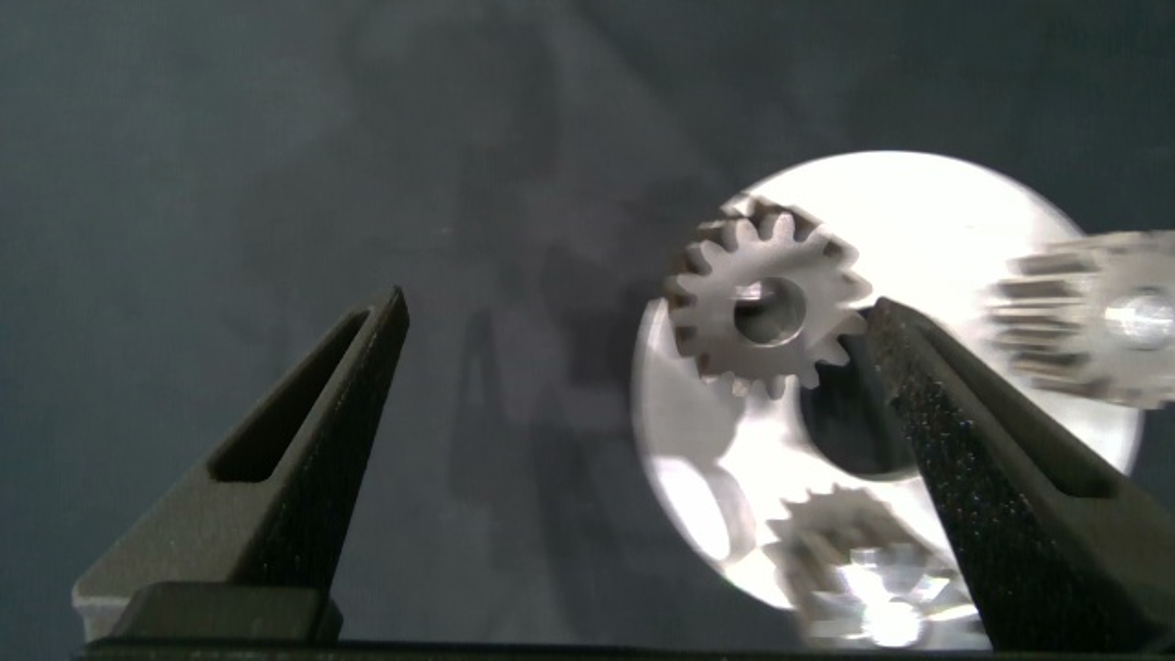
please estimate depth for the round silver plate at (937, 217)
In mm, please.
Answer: ~174 mm.
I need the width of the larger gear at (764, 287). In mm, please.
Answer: ~36 mm.
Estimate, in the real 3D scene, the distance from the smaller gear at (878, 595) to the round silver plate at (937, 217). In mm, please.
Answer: ~108 mm.
